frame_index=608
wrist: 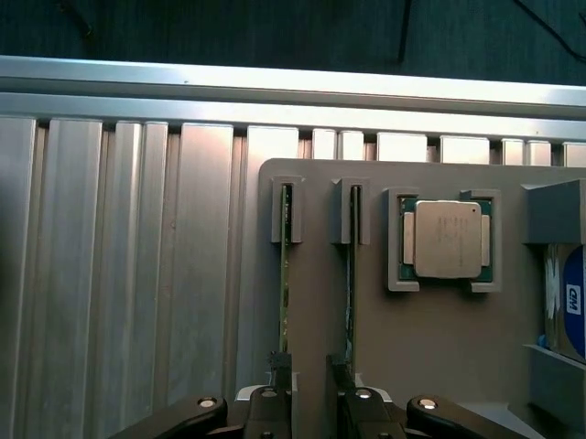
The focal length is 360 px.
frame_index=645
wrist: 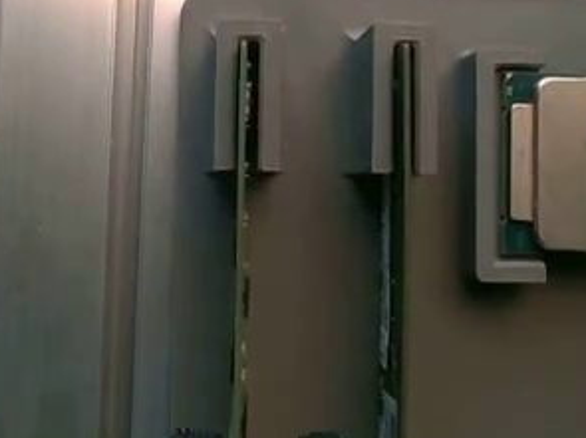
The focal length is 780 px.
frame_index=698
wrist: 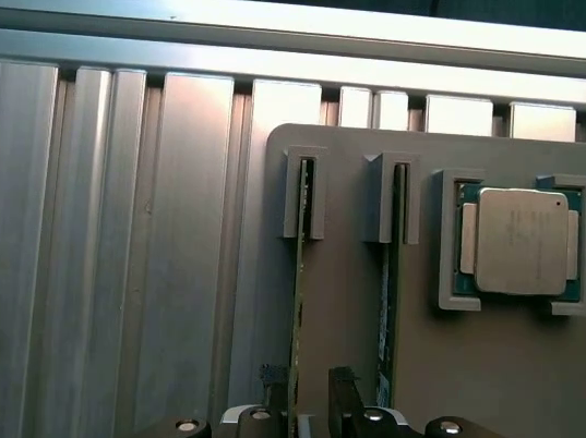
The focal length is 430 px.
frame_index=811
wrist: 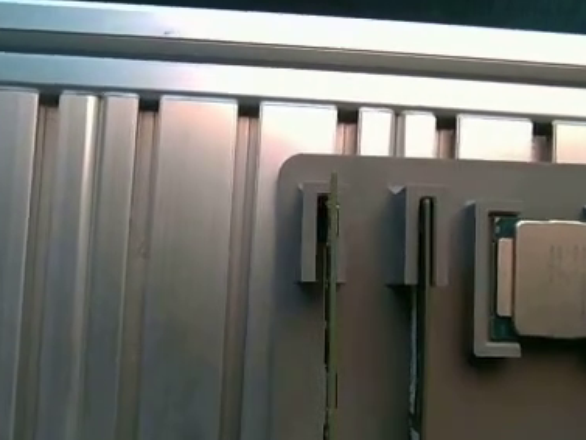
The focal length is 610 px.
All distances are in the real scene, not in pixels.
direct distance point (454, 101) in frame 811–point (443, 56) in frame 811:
2 cm.
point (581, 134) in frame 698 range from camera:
20 cm.
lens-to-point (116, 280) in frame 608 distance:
21 cm.
